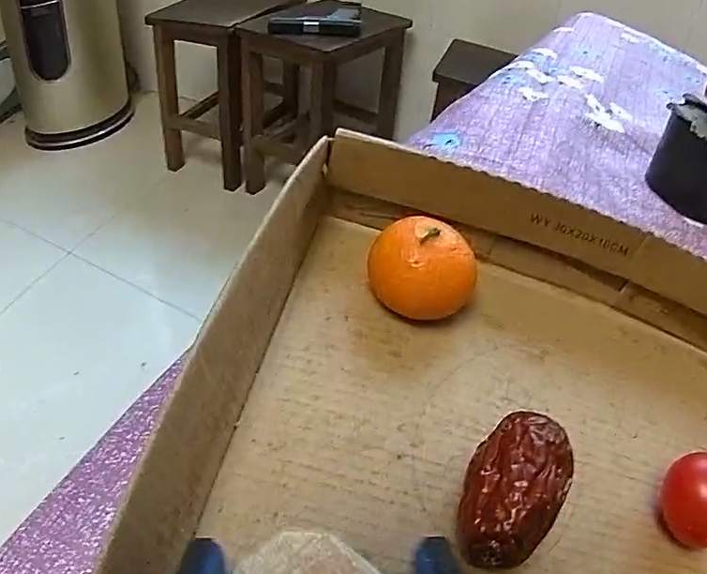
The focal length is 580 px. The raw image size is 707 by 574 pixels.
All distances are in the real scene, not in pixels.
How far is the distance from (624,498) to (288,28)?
1.237m

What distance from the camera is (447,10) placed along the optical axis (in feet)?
4.268

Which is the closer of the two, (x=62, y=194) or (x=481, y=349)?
(x=481, y=349)

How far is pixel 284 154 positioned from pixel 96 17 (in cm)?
76.2

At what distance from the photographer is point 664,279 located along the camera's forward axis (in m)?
0.211

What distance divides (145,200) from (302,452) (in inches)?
57.83

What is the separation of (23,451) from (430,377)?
1030 millimetres

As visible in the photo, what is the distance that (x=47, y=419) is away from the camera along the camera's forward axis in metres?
0.992

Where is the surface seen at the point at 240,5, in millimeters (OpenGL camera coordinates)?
(-266, 725, -1322)

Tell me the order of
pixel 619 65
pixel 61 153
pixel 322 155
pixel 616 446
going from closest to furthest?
pixel 616 446 → pixel 322 155 → pixel 619 65 → pixel 61 153

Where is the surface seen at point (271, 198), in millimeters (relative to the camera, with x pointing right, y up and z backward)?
(-215, 240, -1527)

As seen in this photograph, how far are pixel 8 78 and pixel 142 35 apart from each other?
0.498m

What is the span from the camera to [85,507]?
146 millimetres

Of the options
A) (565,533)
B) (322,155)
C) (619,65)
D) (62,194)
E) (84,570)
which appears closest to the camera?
(84,570)

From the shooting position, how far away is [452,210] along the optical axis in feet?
0.716

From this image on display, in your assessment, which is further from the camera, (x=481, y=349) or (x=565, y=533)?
(x=481, y=349)

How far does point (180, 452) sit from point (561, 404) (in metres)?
0.126

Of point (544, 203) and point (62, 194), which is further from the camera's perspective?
point (62, 194)

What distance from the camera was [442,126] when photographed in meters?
0.328

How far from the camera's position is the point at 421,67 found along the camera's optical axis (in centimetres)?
142.6

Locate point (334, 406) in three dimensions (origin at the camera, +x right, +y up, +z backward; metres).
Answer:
(-0.006, -0.035, -0.169)

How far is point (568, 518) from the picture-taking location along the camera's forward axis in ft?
0.509

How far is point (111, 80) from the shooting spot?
1.666 metres
